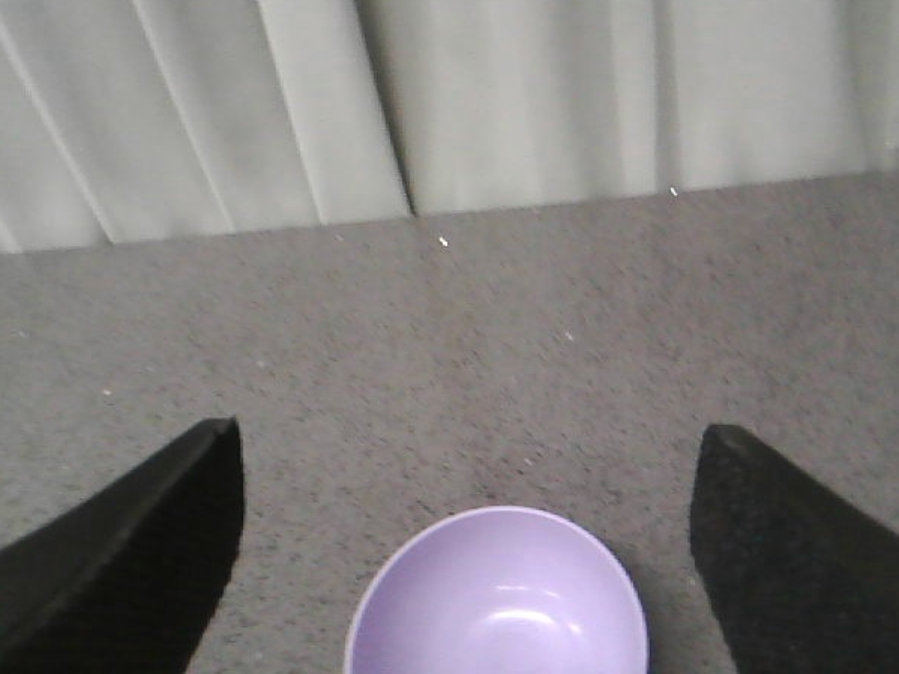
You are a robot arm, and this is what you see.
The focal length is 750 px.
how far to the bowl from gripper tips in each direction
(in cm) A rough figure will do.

right by 2, down by 21 and forward by 20

